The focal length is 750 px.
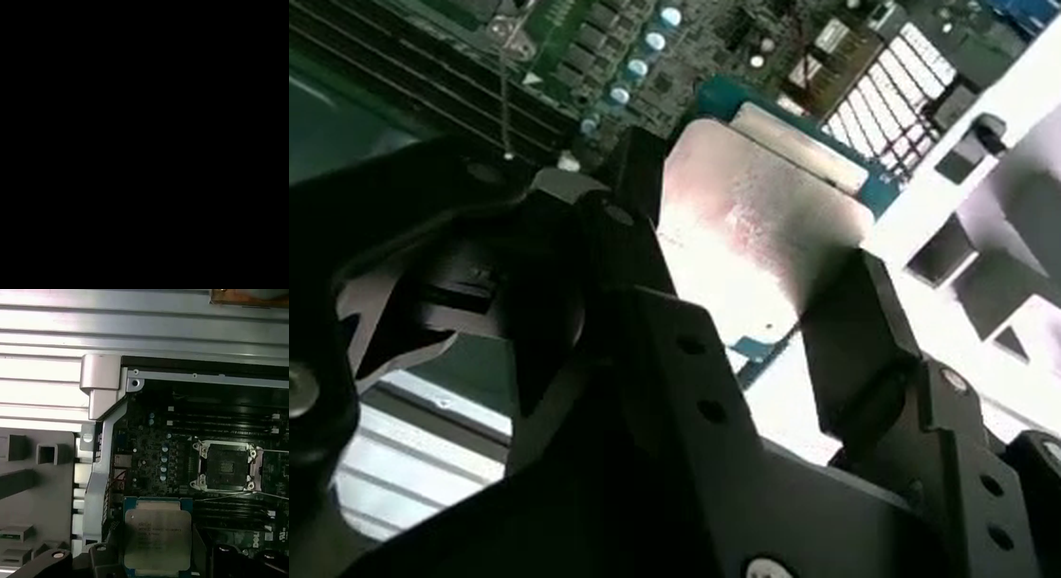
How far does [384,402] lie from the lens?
0.24 meters

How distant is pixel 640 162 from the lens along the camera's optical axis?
0.454ft

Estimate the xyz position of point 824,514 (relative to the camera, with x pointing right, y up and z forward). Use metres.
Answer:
(0.017, -0.025, 0.083)

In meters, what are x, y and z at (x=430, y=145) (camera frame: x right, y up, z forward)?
(-0.036, 0.021, 0.111)

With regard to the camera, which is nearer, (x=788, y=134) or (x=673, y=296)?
(x=673, y=296)

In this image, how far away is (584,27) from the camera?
1.029 feet

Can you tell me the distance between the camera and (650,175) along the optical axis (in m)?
0.14

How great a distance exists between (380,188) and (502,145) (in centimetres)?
25.7

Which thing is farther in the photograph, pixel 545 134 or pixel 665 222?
pixel 545 134

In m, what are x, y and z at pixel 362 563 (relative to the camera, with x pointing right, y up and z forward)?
(-0.026, -0.022, 0.062)

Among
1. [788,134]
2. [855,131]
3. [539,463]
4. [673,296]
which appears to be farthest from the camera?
[855,131]

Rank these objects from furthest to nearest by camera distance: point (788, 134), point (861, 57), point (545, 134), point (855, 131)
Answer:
point (545, 134) > point (861, 57) > point (855, 131) > point (788, 134)

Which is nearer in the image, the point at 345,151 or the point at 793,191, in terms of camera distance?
the point at 793,191

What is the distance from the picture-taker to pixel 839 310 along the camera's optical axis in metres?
0.15

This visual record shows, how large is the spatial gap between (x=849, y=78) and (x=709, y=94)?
181mm

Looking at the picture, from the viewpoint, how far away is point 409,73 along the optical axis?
32.8cm

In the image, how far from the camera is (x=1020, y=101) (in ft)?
0.59

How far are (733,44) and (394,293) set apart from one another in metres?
0.24

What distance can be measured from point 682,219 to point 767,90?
0.20 meters

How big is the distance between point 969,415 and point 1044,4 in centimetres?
12.9

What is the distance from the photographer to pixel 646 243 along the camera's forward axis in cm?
11.2

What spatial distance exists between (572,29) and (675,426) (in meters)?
0.28

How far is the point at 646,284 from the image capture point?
10.2 centimetres
